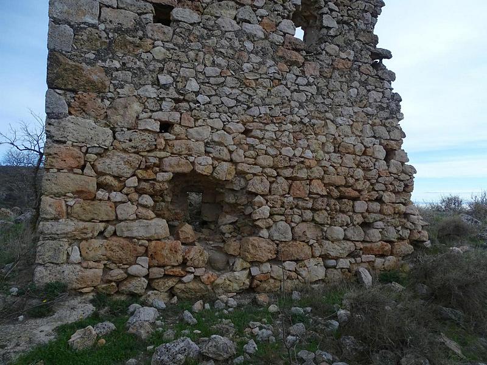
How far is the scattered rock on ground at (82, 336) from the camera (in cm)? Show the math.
Endpoints: (68, 345), (96, 334)
True span ≈ 26.1 cm
Apparent span = sqrt((96 - 68)^2 + (345 - 334)^2) = 30 px
Focal length ≈ 340 px
Depth = focal length * true span / apparent span = 340 * 26.1 / 30 = 295.8 cm
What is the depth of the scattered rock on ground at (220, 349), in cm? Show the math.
Endpoints: (200, 348), (235, 348)
True span ≈ 30.2 cm
Apparent span = 235 - 200 = 35 px
Depth = focal length * true span / apparent span = 340 * 30.2 / 35 = 293.4 cm
